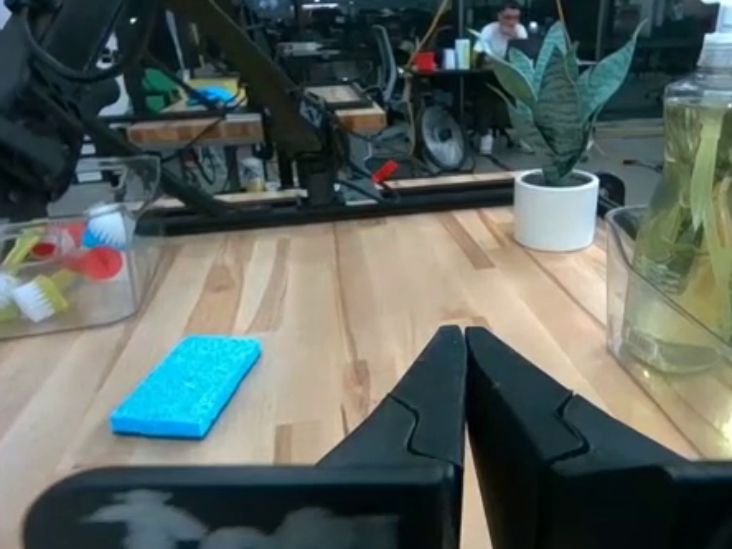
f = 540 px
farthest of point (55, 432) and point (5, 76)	point (55, 432)
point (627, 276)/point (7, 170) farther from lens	point (627, 276)
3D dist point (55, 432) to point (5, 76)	9 inches
